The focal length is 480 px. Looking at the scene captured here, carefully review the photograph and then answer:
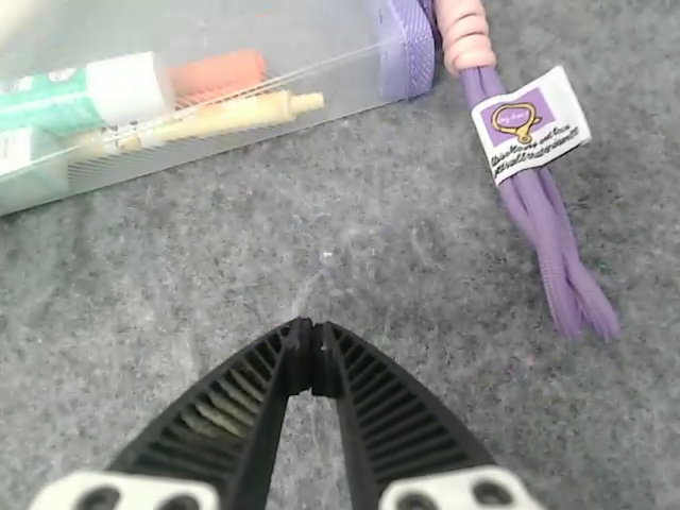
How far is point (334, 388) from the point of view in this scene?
0.373ft

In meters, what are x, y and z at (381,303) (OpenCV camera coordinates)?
(0.011, 0.016, 0.160)

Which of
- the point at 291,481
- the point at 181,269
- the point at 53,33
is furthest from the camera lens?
the point at 53,33

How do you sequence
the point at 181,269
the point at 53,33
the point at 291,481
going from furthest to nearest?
the point at 53,33, the point at 181,269, the point at 291,481

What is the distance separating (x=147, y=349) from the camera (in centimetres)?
16.1

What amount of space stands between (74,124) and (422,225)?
138 mm

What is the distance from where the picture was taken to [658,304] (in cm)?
15.4

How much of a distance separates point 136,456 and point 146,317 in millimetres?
92

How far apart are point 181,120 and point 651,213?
17.2 cm

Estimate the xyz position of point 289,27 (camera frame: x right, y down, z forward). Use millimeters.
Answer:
(-25, -93, 196)

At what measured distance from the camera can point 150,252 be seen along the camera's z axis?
0.172 m

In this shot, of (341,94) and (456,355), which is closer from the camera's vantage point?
(456,355)

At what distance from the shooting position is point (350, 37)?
0.192m

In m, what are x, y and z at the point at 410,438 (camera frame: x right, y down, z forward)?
(0.011, 0.033, 0.086)

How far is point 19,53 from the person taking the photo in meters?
0.201

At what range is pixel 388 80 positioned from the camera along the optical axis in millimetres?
184

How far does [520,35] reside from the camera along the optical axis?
18.7 centimetres

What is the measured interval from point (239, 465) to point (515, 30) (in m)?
0.183

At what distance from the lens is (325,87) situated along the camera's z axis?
0.186 m

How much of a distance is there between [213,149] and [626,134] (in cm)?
15.2

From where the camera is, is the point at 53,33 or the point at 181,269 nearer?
the point at 181,269

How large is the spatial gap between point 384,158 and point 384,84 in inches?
1.21

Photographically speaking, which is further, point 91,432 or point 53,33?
point 53,33
